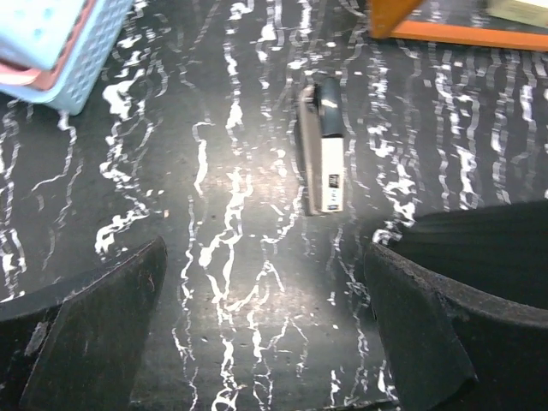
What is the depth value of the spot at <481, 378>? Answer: 6.8 centimeters
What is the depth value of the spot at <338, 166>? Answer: 36.5 centimeters
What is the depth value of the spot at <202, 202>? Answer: 37.2 centimeters
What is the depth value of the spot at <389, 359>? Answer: 12.0 centimeters
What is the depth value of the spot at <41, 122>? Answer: 33.7 centimeters
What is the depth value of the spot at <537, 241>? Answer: 26.5 centimeters
